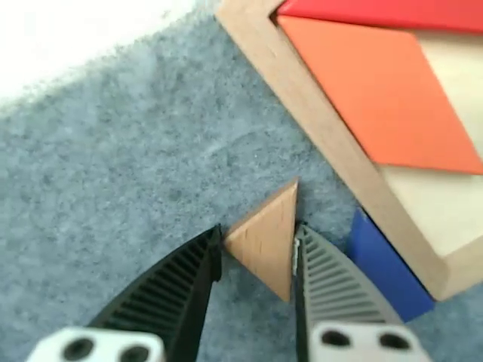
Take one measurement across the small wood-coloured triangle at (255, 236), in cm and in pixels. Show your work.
True span: about 2.3 cm
Opposite edges: (224, 234), (293, 239)
Span in pixels = sqrt((293 - 224)^2 + (239 - 234)^2) = 69 px
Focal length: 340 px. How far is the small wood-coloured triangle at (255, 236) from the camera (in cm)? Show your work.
Depth = focal length * true span / span in pixels = 340 * 2.3 / 69 = 11.3 cm
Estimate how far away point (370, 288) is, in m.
0.090
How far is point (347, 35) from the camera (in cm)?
8.7
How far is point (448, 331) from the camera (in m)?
0.136
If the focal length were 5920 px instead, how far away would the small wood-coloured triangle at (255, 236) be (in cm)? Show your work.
Depth = focal length * true span / span in pixels = 5920 * 2.3 / 69 = 197.3 cm
